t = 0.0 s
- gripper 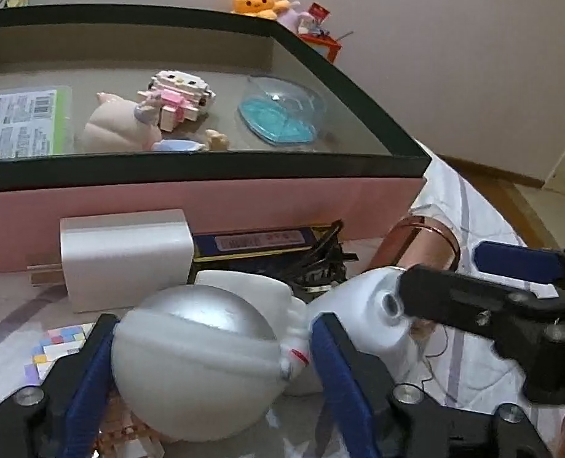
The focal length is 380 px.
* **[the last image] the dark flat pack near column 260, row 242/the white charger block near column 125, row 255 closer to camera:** The white charger block
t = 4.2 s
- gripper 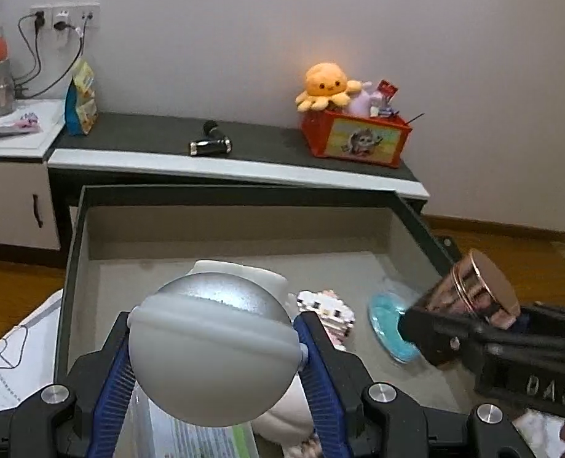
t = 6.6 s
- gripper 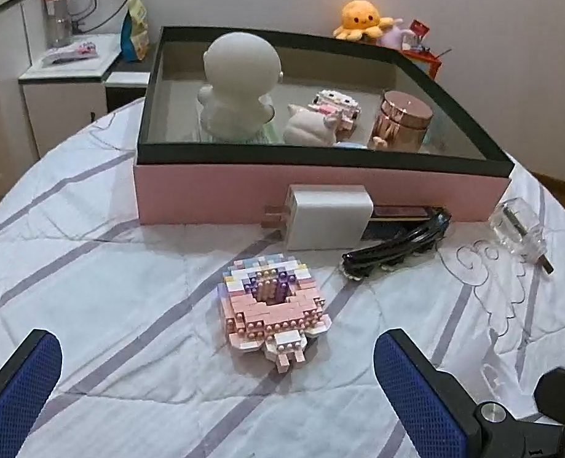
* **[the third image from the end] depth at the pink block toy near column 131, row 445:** 0.094m
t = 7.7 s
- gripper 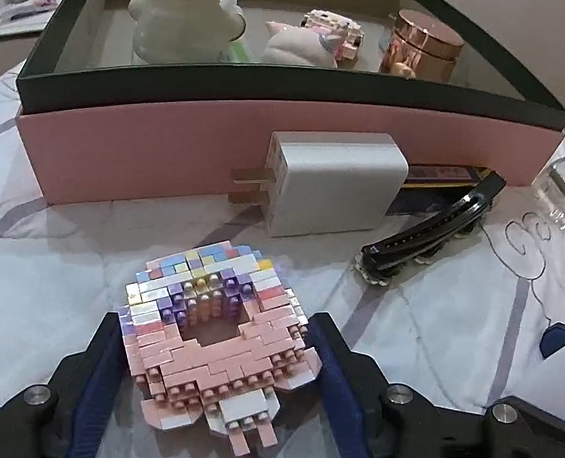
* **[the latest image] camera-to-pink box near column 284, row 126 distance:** 0.133m
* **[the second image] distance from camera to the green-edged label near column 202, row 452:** 0.155m
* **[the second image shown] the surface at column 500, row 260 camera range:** 1.763m
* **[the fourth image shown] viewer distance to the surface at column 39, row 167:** 0.118m
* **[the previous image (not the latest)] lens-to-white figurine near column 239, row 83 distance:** 0.211m
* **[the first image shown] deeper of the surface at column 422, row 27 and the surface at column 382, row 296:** The surface at column 422, row 27
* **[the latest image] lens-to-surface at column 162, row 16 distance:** 0.123m
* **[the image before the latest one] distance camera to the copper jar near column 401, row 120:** 0.287m
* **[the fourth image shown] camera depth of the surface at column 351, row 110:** 0.135m
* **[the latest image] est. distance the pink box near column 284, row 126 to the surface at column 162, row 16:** 0.064m
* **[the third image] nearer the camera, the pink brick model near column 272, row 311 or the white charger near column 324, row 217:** The pink brick model
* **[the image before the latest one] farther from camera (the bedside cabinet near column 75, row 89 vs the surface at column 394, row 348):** The bedside cabinet near column 75, row 89
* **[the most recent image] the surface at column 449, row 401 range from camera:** 0.119m
